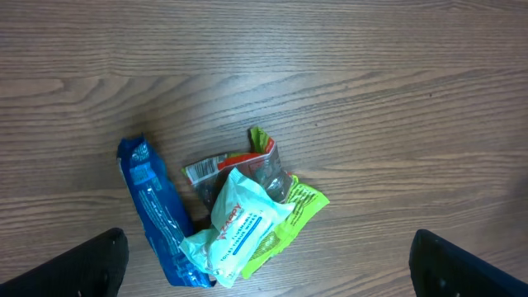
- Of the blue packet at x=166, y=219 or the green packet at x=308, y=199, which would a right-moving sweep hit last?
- The green packet.
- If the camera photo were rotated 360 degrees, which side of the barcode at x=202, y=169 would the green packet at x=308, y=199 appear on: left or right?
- Right.
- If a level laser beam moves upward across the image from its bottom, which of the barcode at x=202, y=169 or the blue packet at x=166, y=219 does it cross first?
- The blue packet.
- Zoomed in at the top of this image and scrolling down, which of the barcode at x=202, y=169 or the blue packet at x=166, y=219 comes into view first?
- The barcode.
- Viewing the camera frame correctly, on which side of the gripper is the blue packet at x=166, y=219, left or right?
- Left.
